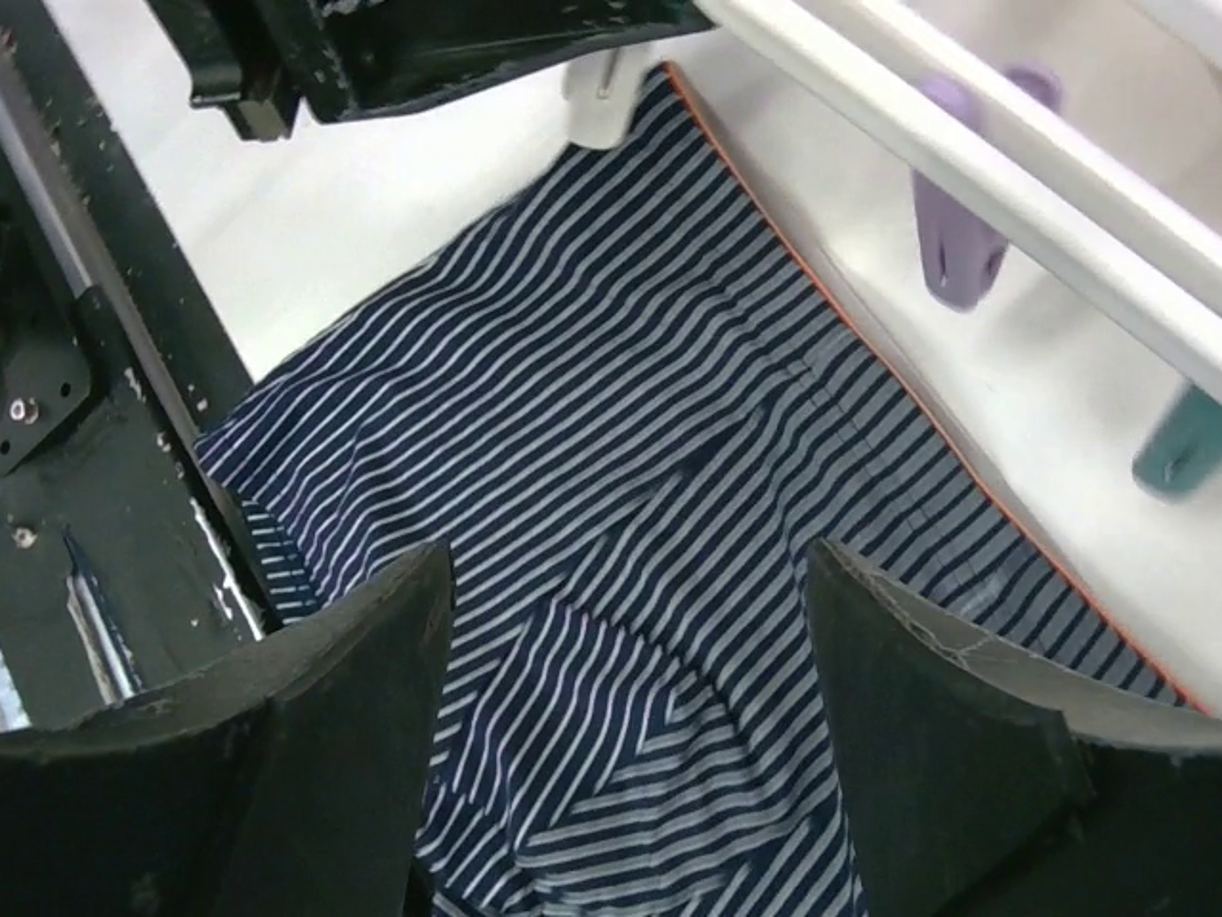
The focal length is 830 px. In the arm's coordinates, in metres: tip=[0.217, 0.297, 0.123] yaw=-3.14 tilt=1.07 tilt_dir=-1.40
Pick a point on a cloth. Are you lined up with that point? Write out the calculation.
Cloth: pixel (596, 405)
Going straight down, the gripper lands at: (736, 569)
Offset right in the image: about -0.046 m
Offset up in the image: about 0.054 m
Image right, in the arm's axes = (cos(yaw), sin(yaw)) = (cos(-3.14), sin(-3.14)) = (-1.000, -0.002)
Image up, in the arm's axes = (-sin(yaw), cos(yaw)) = (0.002, -1.000)
Move = offset right * image right + offset up * image up = -0.046 * (-1.000, -0.002) + 0.054 * (0.002, -1.000) = (0.046, -0.054) m
Goal = tip + move = (0.217, 0.297) + (0.046, -0.054) = (0.263, 0.243) m
Length of the move = sqrt(0.046^2 + (-0.054)^2) = 0.071 m
Lined up (within 0.02 m)? 0.071 >= 0.02, so no
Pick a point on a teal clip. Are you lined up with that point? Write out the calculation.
Teal clip: pixel (1198, 438)
Going straight down, the gripper lands at: (736, 569)
Offset right in the image: about 0.121 m
Offset up in the image: about 0.031 m
Image right, in the arm's axes = (cos(yaw), sin(yaw)) = (cos(-3.14), sin(-3.14)) = (-1.000, -0.002)
Image up, in the arm's axes = (-sin(yaw), cos(yaw)) = (0.002, -1.000)
Move = offset right * image right + offset up * image up = 0.121 * (-1.000, -0.002) + 0.031 * (0.002, -1.000) = (-0.121, -0.031) m
Goal = tip + move = (0.217, 0.297) + (-0.121, -0.031) = (0.096, 0.266) m
Length of the move = sqrt((-0.121)^2 + (-0.031)^2) = 0.125 m
Lined up (within 0.02 m)? 0.125 >= 0.02, so no
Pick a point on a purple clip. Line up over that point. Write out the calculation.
Purple clip: pixel (963, 243)
Going straight down, the gripper lands at: (736, 569)
Offset right in the image: about 0.064 m
Offset up in the image: about 0.069 m
Image right, in the arm's axes = (cos(yaw), sin(yaw)) = (cos(-3.14), sin(-3.14)) = (-1.000, -0.002)
Image up, in the arm's axes = (-sin(yaw), cos(yaw)) = (0.002, -1.000)
Move = offset right * image right + offset up * image up = 0.064 * (-1.000, -0.002) + 0.069 * (0.002, -1.000) = (-0.064, -0.069) m
Goal = tip + move = (0.217, 0.297) + (-0.064, -0.069) = (0.153, 0.228) m
Length of the move = sqrt((-0.064)^2 + (-0.069)^2) = 0.094 m
Already lined up (within 0.02 m)? 0.094 >= 0.02, so no
